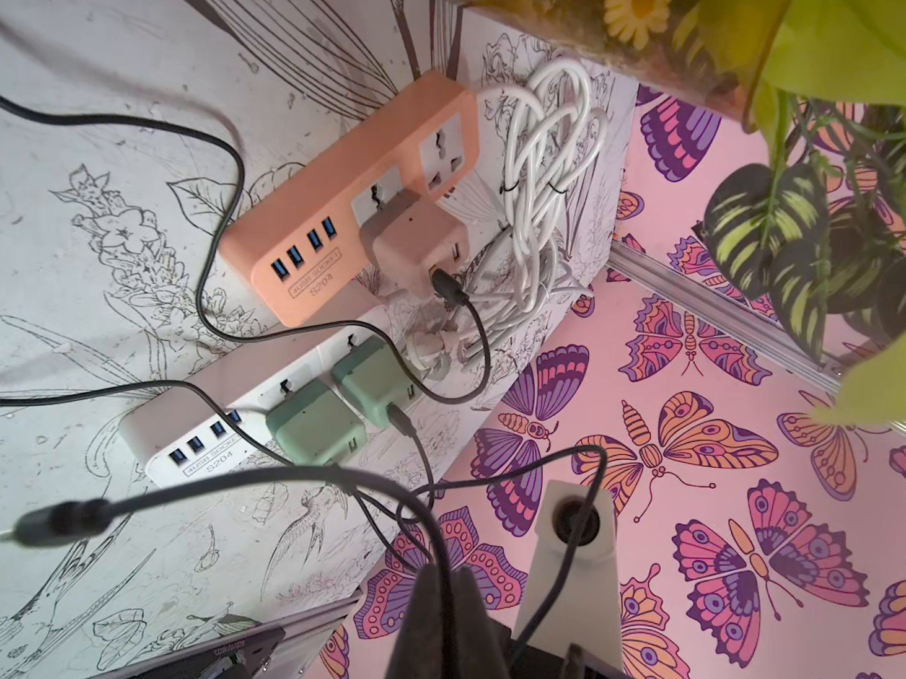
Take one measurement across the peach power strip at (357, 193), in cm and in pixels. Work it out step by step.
True span ~ 15.6 cm
Opposite edges: (252, 287), (472, 93)
Span in the image = sqrt((472 - 252)**2 + (287 - 93)**2) = 293 px
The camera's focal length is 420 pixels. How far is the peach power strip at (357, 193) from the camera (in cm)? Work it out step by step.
Distance = focal length * true span / span in the image = 420 * 15.6 / 293 = 22.4 cm
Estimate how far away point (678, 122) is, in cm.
50.8
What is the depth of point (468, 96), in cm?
23.6
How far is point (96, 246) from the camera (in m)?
0.17
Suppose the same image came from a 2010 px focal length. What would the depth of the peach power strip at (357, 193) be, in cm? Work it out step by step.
Distance = focal length * true span / span in the image = 2010 * 15.6 / 293 = 107.0 cm
